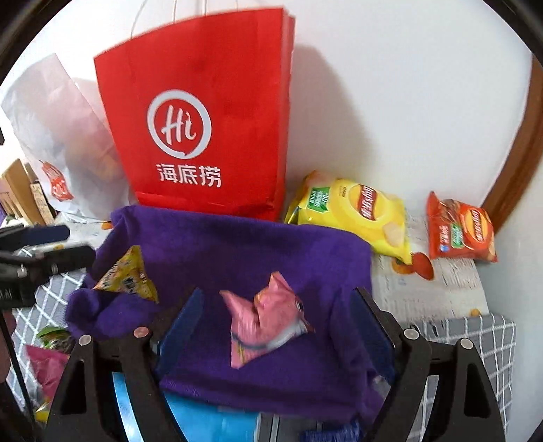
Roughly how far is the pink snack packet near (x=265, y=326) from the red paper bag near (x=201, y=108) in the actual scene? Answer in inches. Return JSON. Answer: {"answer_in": 8.1}
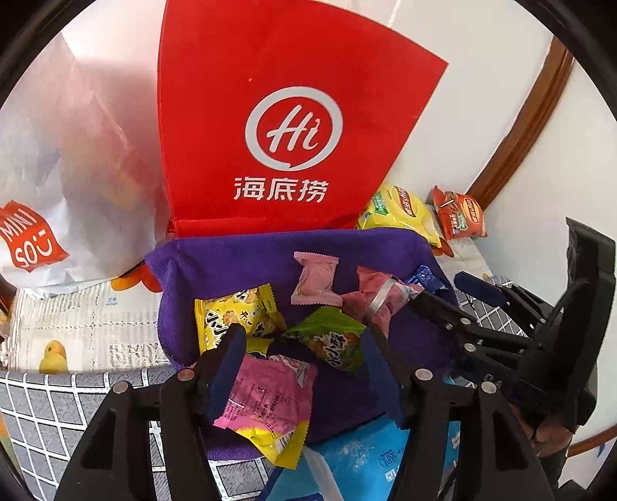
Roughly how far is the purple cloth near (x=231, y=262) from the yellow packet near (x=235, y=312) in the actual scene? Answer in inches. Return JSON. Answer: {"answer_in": 3.2}
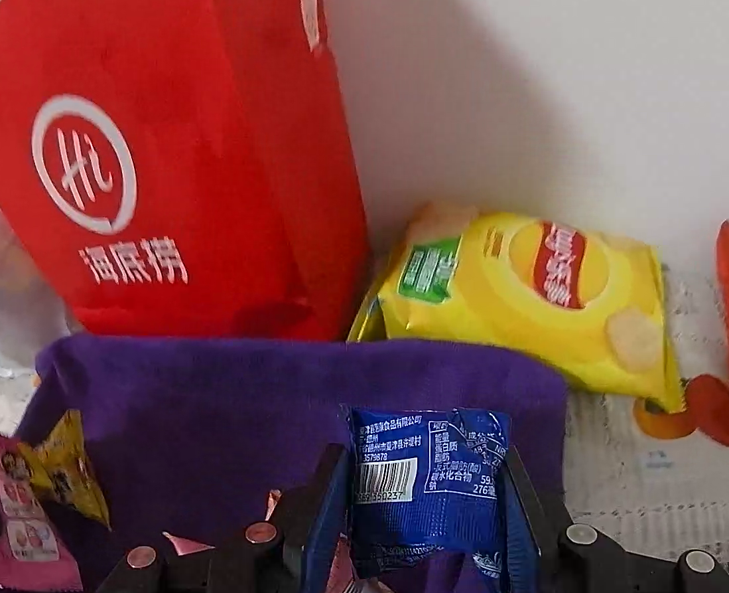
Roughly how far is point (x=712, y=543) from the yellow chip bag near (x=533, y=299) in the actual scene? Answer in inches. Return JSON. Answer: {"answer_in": 6.5}
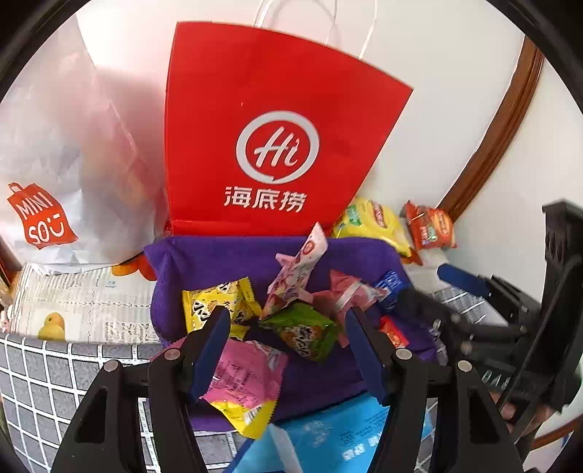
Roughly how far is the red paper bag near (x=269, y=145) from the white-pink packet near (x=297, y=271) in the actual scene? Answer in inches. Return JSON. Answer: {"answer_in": 4.9}
